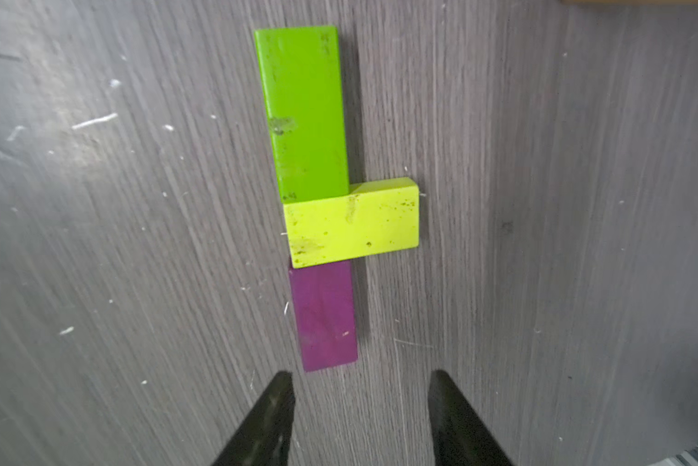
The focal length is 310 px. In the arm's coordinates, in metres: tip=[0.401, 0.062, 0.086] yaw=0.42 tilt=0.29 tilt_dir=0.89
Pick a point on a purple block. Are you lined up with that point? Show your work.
Purple block: at (323, 315)
Spot straight below the gripper: (340, 283)
Error right in the picture ≈ -0.008 m
Error up in the picture ≈ -0.016 m
Picture right, in the arm's axes = (cos(yaw), sin(yaw)) = (cos(0.42), sin(0.42)) = (0.913, 0.408)
Picture up, in the arm's axes = (-sin(yaw), cos(yaw)) = (-0.408, 0.913)
Move = error right * picture right + error up * picture up = -0.008 * (0.913, 0.408) + (-0.016) * (-0.408, 0.913) = (-0.001, -0.018) m
Goal = tip + move = (0.401, 0.062) + (-0.001, -0.018) = (0.400, 0.044) m
Length of the move = sqrt((-0.001)^2 + (-0.018)^2) = 0.018 m
Lined up (within 0.02 m)? 0.018 < 0.02, so yes
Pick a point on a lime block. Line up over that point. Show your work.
Lime block: at (352, 222)
Spot straight below the gripper: (340, 283)
Error right in the picture ≈ 0.005 m
Error up in the picture ≈ 0.029 m
Picture right, in the arm's axes = (cos(yaw), sin(yaw)) = (cos(0.42), sin(0.42)) = (0.913, 0.408)
Picture up, in the arm's axes = (-sin(yaw), cos(yaw)) = (-0.408, 0.913)
Move = error right * picture right + error up * picture up = 0.005 * (0.913, 0.408) + 0.029 * (-0.408, 0.913) = (-0.007, 0.029) m
Goal = tip + move = (0.401, 0.062) + (-0.007, 0.029) = (0.394, 0.091) m
Length of the move = sqrt((-0.007)^2 + 0.029^2) = 0.030 m
Lined up before the move (within 0.02 m)? 0.030 >= 0.02, so no
